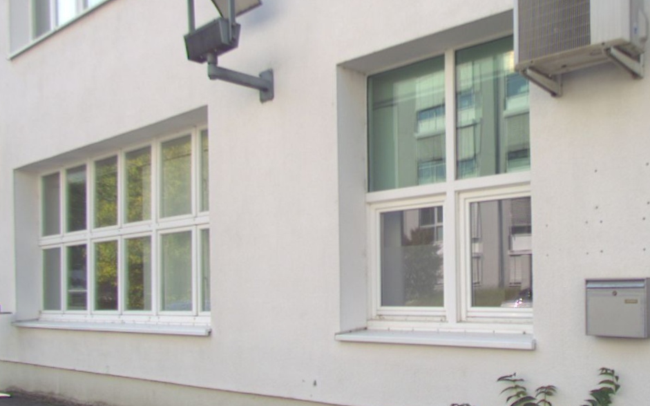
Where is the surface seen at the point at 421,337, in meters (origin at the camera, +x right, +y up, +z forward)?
(0.73, -0.98, 5.09)

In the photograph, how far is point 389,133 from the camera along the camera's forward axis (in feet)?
19.3

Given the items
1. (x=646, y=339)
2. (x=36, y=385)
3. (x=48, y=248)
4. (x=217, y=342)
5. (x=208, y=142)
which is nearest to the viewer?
(x=646, y=339)

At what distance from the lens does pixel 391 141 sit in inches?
235

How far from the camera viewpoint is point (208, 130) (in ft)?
22.4

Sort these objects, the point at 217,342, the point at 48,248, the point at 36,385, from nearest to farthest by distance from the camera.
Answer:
the point at 217,342
the point at 36,385
the point at 48,248

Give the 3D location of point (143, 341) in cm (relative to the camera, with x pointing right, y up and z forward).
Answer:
(-191, -144, 748)

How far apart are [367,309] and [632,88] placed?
106 inches

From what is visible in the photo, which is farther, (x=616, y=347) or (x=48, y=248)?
(x=48, y=248)

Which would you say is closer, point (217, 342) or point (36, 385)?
point (217, 342)

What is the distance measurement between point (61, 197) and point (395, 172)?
19.4ft

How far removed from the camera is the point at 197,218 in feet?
24.4

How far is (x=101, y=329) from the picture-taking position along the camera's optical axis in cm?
806

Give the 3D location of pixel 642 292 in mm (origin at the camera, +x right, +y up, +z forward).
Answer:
(1700, -460, 3507)

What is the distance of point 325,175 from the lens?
18.4 ft

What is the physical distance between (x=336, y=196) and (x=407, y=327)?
3.76 feet

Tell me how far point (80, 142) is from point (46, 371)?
2987mm

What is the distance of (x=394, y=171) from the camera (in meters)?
5.87

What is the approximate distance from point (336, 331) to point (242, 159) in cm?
190

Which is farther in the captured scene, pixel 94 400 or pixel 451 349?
pixel 94 400

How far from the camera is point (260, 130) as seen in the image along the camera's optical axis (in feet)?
20.5

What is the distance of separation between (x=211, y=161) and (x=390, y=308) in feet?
7.73

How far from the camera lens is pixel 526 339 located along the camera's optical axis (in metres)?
4.38
